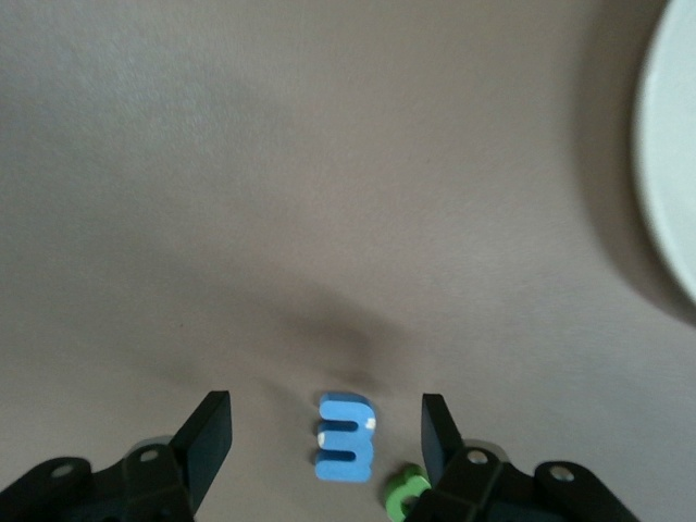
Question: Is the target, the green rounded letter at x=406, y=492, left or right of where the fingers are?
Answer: Easy: right.

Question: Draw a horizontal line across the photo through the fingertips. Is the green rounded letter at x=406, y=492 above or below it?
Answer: In the photo, the green rounded letter at x=406, y=492 is below the fingertips.

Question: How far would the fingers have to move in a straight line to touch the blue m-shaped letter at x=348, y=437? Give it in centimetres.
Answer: The blue m-shaped letter at x=348, y=437 is 1.8 cm away.

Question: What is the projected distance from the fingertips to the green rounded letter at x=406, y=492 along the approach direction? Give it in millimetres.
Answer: Roughly 14 mm.

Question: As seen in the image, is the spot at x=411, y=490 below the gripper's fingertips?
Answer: Yes.

